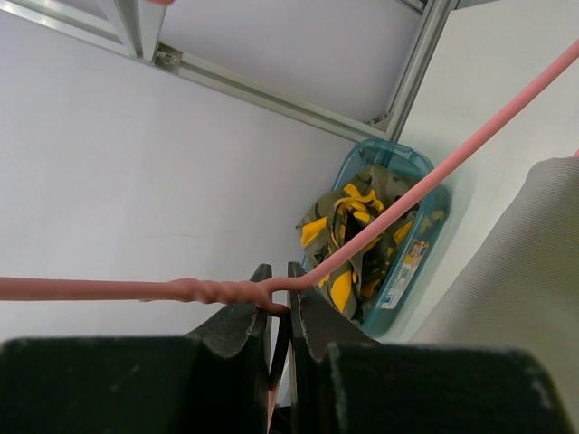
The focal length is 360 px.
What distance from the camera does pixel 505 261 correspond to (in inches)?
7.13

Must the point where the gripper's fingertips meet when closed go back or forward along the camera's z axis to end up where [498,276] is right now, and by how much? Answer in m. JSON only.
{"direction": "forward", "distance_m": 0.034}

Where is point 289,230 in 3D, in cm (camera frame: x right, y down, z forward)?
(0.1, 2.2, 76.1)

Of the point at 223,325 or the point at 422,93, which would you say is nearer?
the point at 223,325

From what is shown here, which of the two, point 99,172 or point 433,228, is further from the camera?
point 99,172

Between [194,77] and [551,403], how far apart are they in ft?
2.001

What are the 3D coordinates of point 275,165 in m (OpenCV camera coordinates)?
(-0.027, -0.108, 0.696)

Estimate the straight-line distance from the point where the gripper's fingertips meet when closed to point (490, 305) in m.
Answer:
0.119

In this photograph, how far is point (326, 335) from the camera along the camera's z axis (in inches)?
2.95

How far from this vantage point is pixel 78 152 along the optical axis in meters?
0.569

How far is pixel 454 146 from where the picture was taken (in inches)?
22.84

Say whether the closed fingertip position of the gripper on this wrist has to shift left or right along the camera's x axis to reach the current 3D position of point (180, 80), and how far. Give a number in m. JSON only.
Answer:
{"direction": "left", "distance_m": 0.176}

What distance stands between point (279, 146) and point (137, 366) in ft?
2.201

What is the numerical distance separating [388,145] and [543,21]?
264mm

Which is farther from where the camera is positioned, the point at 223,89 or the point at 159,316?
the point at 159,316

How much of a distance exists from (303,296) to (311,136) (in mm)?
627

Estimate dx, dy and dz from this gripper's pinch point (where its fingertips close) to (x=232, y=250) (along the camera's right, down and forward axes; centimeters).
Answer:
(-11.3, 4.3, 58.3)

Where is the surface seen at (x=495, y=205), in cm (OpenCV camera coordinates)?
(29.0, -2.0, 49.5)

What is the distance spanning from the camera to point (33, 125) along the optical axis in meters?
0.536

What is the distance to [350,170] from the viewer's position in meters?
0.711

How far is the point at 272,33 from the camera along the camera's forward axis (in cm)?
62.0

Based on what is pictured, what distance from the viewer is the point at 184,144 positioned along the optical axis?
622 mm

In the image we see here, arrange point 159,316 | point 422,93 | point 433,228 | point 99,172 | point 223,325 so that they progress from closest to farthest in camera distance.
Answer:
point 223,325, point 433,228, point 99,172, point 422,93, point 159,316

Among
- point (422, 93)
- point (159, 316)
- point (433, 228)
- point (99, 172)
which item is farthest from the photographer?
point (159, 316)

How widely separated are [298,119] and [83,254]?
1.500 feet

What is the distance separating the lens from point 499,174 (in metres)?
0.498

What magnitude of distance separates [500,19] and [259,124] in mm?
426
